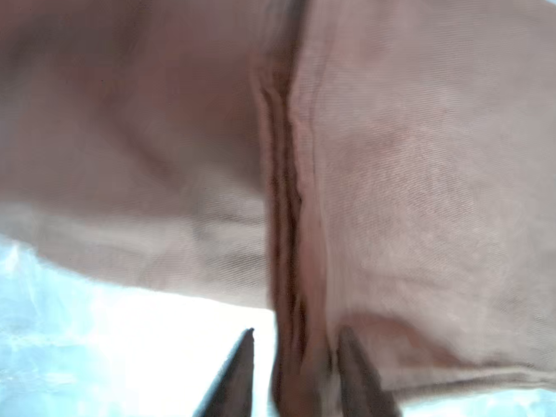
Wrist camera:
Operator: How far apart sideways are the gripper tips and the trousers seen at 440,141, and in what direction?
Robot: right 8.9 centimeters
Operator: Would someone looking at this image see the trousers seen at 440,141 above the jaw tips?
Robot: yes
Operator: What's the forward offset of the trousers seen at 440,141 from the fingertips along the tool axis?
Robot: 10.1 centimeters
